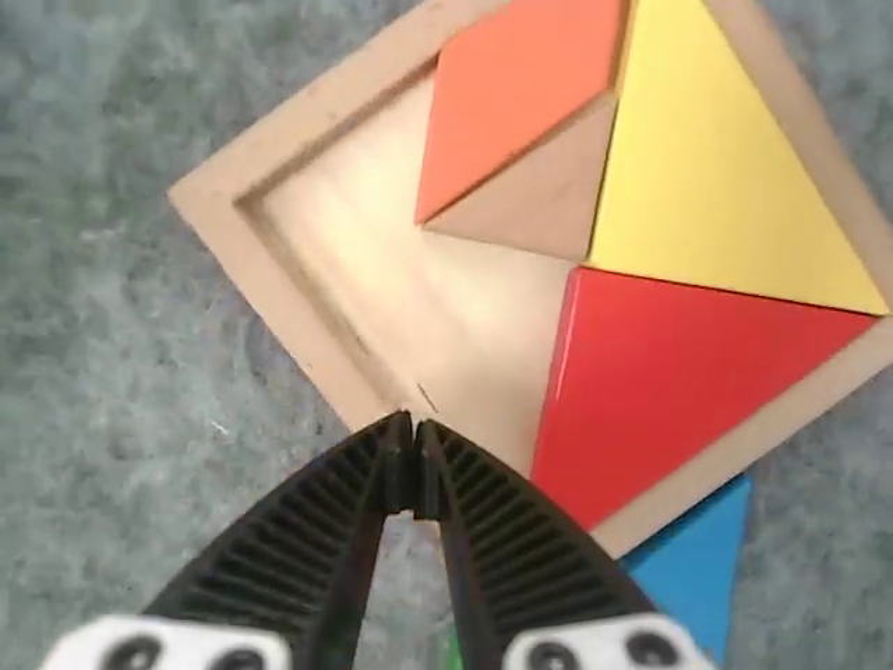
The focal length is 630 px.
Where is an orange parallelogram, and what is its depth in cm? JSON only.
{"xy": [516, 84], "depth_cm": 13.2}
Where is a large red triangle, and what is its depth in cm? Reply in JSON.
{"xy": [670, 369], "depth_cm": 14.0}
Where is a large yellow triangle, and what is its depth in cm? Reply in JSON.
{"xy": [712, 168], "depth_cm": 13.6}
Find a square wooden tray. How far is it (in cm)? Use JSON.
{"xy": [300, 272], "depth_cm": 13.9}
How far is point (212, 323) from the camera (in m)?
0.143
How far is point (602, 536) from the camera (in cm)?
14.3
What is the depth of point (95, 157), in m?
0.138
